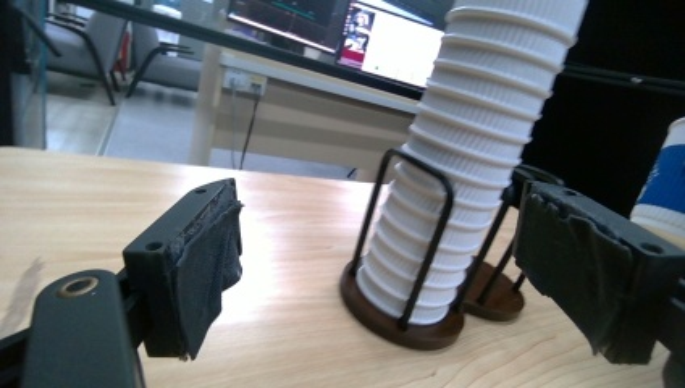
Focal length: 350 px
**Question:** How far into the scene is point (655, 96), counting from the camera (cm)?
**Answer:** Estimated at 107.8 cm.

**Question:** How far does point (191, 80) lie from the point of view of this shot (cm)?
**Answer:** The camera is 334.0 cm from point (191, 80).

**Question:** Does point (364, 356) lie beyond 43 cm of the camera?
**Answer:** No.

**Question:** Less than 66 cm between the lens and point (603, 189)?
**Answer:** No.

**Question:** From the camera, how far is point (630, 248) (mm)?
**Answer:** 65 mm.

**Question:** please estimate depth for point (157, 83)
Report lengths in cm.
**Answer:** 328.6 cm or so.

